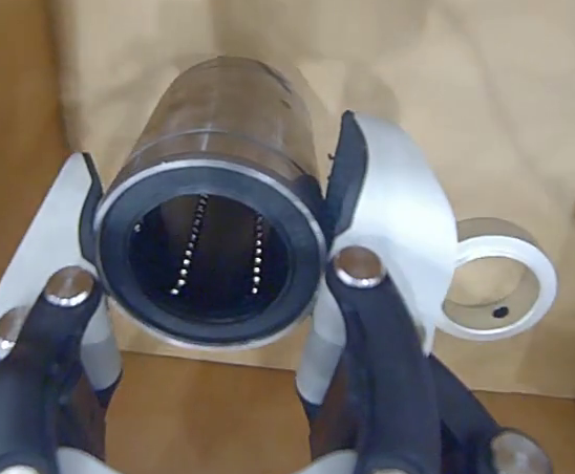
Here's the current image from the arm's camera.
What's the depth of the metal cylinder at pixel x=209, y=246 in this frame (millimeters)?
I'd say 119mm.
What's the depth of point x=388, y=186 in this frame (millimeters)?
I'd say 94mm.
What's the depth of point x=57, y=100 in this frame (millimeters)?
I'd say 183mm.
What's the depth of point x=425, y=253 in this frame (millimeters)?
I'd say 94mm.
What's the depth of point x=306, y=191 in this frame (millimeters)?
I'd say 102mm.
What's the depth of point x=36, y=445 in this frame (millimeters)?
I'd say 64mm.
